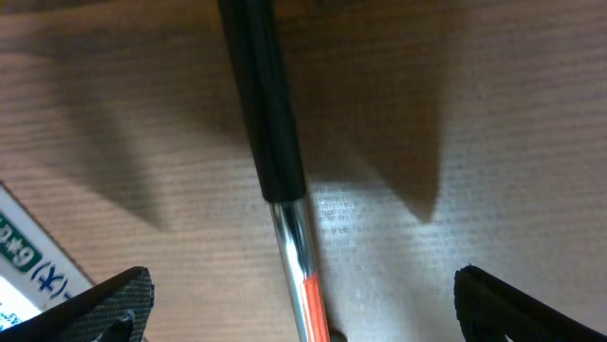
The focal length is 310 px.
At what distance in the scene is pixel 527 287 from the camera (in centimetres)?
12.6

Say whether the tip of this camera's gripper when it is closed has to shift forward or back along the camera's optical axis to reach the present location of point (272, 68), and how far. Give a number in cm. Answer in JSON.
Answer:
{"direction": "back", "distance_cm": 2.4}

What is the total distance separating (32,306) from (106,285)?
0.06 meters

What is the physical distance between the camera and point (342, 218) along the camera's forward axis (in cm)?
11.3

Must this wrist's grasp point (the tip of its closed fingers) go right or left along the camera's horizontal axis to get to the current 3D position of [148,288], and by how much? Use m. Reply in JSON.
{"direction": "left", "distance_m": 0.048}

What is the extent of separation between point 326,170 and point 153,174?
0.199ft

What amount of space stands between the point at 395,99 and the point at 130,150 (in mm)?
88

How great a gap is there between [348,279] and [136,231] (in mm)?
87

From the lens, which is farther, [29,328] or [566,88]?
[566,88]

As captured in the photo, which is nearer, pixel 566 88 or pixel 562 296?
pixel 566 88

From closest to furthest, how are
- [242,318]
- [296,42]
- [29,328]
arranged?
[29,328]
[296,42]
[242,318]

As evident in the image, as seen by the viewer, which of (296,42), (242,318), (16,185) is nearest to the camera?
(296,42)

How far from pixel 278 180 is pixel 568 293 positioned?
13.4 cm

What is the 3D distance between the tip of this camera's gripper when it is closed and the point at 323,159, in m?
0.04

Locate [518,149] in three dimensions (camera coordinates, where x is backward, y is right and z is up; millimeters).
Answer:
(-99, 69, 7)

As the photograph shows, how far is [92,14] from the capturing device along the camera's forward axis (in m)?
0.09

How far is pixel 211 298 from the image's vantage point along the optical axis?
0.444ft

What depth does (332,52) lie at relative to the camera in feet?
0.29

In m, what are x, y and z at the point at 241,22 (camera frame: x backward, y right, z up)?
(-0.067, -0.014, 0.033)

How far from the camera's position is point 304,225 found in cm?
8.6

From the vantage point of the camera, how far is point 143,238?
0.12 meters

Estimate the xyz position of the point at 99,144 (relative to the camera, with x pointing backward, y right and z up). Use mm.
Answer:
(-103, -69, 9)

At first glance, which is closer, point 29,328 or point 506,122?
point 29,328

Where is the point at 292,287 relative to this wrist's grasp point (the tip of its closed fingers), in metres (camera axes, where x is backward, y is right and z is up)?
(0.004, -0.003, -0.001)

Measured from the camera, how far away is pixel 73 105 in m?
0.10

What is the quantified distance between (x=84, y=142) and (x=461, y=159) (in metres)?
0.13

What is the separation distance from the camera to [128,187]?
4.35 inches
